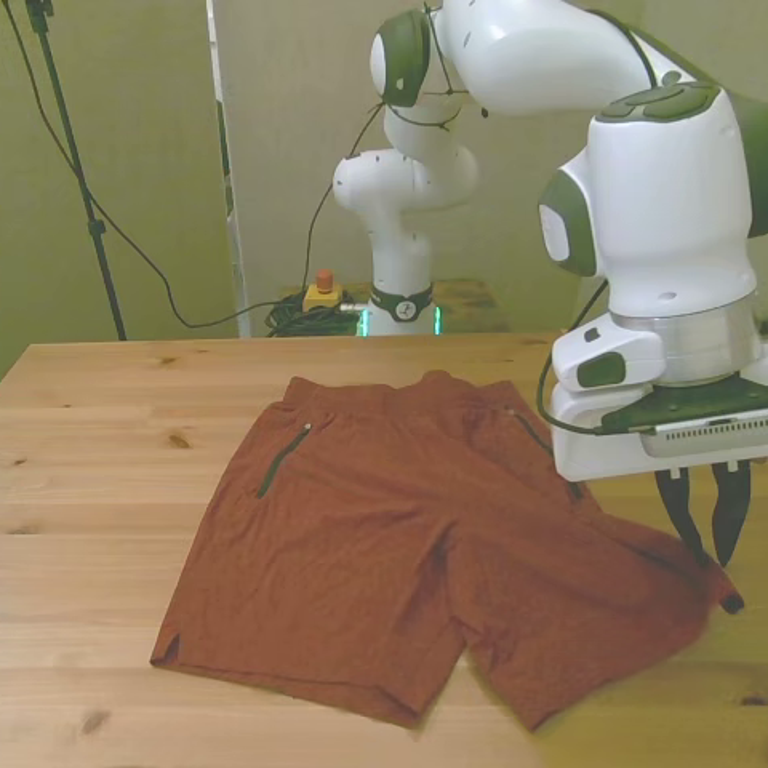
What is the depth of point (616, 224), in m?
0.40
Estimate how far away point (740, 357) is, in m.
0.40
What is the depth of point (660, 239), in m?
0.38
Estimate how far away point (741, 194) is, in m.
0.37
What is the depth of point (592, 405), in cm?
45.1
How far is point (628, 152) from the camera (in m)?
0.38
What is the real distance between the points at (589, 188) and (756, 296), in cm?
12.2
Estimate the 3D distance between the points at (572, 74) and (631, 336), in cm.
29.1
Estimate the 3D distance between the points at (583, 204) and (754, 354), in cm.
14.5
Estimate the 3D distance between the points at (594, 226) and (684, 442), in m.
0.16
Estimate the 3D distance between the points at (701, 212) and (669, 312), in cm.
6.2
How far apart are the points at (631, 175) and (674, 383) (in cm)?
14.2
